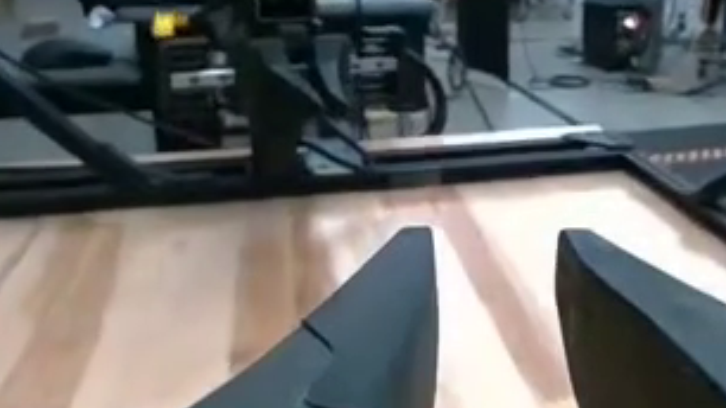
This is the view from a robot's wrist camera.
> Say which is nearer to the lens: the surface at x=451, y=224 or the surface at x=582, y=65.
[A] the surface at x=451, y=224 [B] the surface at x=582, y=65
A
> Can you tell how far the surface at x=48, y=281 is from the camera?
[A] 610 millimeters [B] 913 millimeters
A
> For this photo, is the surface at x=563, y=397 or the surface at x=390, y=345 closer to the camera?
[A] the surface at x=390, y=345 [B] the surface at x=563, y=397
A
> Quick one: the surface at x=285, y=304 or the surface at x=314, y=321, which is farther out from the camera?
[A] the surface at x=285, y=304 [B] the surface at x=314, y=321
A
> Measure the straight-line distance from the surface at x=285, y=304 to the surface at x=582, y=65.
[A] 4949 millimeters [B] 3016 millimeters
A
> How far apart are the surface at x=48, y=281 and the surface at x=314, y=321 in real space, point to point?
[A] 581 millimeters [B] 336 millimeters
A
> The surface at x=390, y=345 is how far from the surface at x=451, y=224?
[A] 623 millimeters [B] 991 millimeters
A
